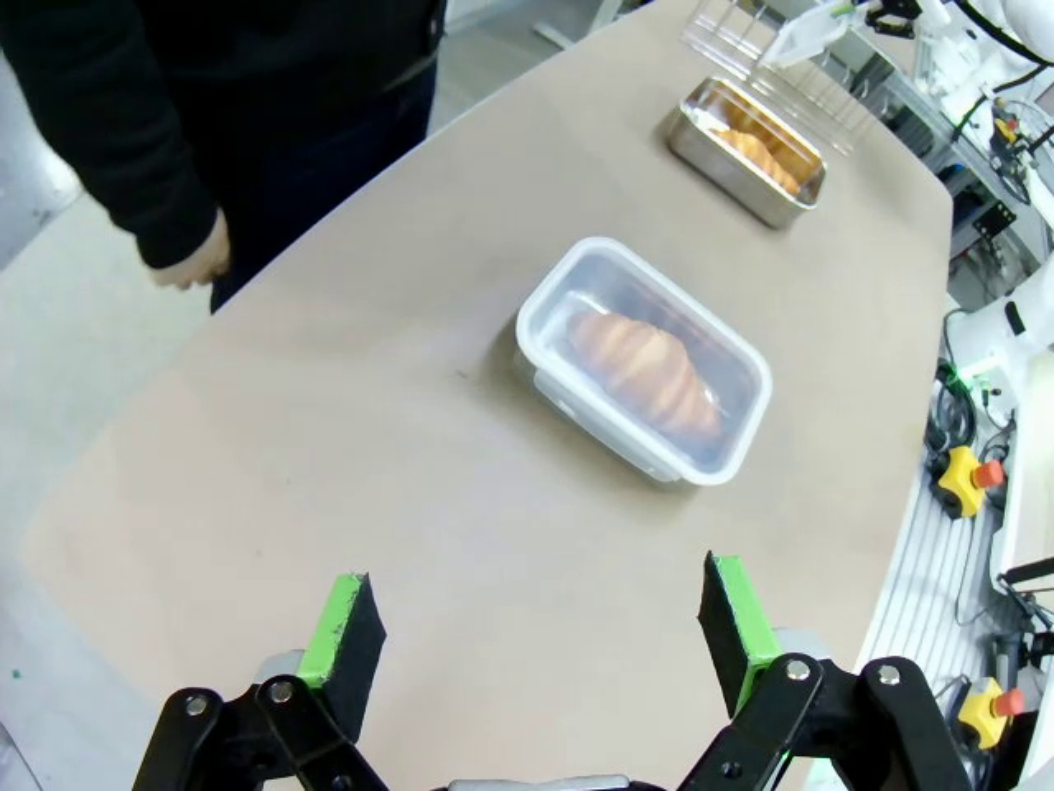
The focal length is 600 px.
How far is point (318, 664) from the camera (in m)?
0.10
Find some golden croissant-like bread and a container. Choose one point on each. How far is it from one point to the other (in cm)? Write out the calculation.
Golden croissant-like bread: pixel (638, 361), depth: about 43.8 cm
Container: pixel (601, 279), depth: about 45.7 cm
Difference in the image plane: about 7.0 cm
Depth difference = 45.7 - 43.8 = 1.9 cm
Distance = sqrt(difference in the image plane^2 + depth difference^2) = sqrt(7.0^2 + 1.9^2) = 7.3 cm
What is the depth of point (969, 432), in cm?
77.5
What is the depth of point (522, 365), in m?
0.46
